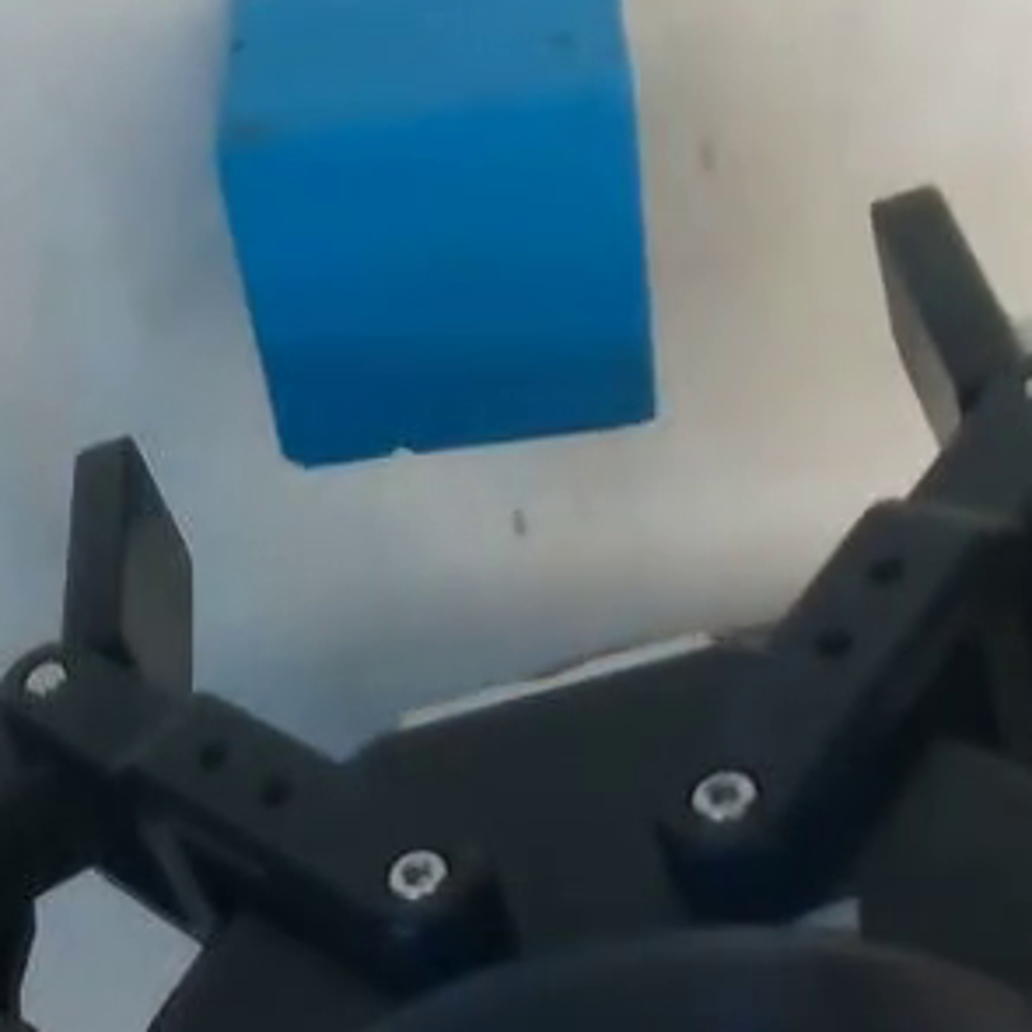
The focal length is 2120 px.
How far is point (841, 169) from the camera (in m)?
0.302
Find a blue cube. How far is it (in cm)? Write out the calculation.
Pixel: (432, 113)
Edges: (229, 216), (635, 163)
Span in pixels = sqrt((635 - 229)^2 + (216 - 163)^2) = 409 px
Real span: about 4.8 cm
Depth = focal length * real span / span in pixels = 2120 * 4.8 / 409 = 24.9 cm
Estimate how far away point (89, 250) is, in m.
0.319
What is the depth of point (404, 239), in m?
0.257
